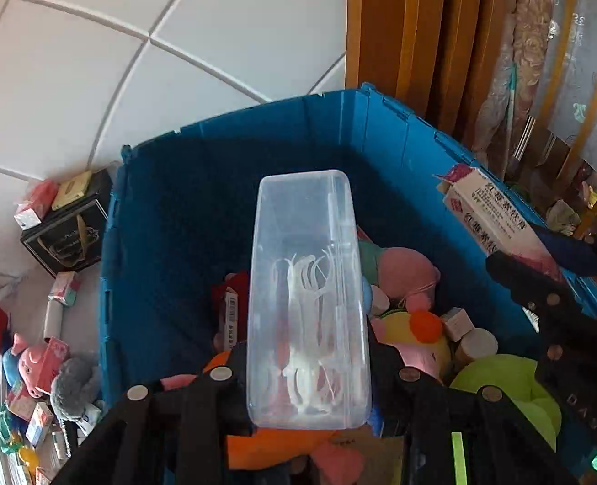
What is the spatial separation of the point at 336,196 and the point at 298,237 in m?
0.02

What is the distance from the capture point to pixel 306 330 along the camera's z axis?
0.230 ft

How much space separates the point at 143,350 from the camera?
0.599 ft

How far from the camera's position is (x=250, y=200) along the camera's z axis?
0.48m

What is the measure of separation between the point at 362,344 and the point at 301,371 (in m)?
0.02

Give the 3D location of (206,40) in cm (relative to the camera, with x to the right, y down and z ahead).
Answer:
(-19.7, -42.2, 45.4)

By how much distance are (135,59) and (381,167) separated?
53.7 cm

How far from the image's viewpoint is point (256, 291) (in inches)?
3.00

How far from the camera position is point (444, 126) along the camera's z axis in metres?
0.69

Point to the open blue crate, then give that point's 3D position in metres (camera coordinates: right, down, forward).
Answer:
(153,224), at (-0.178, -0.023, 0.313)

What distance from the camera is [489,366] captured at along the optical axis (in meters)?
0.20

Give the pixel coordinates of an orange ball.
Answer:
[423,324]

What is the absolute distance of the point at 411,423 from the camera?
56 millimetres

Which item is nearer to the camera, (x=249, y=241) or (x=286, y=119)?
(x=286, y=119)

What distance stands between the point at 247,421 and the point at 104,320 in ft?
0.51

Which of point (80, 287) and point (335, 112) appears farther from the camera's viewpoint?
point (80, 287)

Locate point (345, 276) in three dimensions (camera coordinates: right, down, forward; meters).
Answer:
(0.013, 0.009, 0.075)

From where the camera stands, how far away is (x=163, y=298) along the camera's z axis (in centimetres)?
26.7

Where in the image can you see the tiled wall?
(85,77)

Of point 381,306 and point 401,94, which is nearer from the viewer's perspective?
point 381,306
